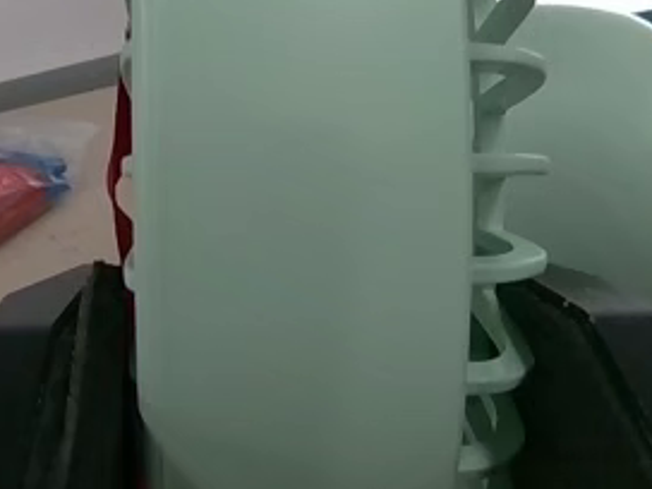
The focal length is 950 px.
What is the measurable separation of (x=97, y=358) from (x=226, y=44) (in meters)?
0.025

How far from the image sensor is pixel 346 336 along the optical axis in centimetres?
6.8

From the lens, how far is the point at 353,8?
6.9 cm

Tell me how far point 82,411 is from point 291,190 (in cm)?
2.1

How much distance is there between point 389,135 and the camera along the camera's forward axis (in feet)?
0.223

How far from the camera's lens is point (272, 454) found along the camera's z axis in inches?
2.72

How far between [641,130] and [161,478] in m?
0.076

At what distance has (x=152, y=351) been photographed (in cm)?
6.7

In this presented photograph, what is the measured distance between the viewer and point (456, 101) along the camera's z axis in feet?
0.227

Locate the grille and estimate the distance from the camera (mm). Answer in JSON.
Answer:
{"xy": [497, 77], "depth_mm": 79}

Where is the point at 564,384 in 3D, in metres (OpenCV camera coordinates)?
(0.019, 0.011, 0.076)

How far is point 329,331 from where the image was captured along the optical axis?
0.222ft

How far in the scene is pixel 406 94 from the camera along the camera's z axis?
6.9 centimetres

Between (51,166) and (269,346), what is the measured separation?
1.574 ft

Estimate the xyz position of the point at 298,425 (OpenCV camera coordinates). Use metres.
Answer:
(-0.002, 0.013, 0.069)
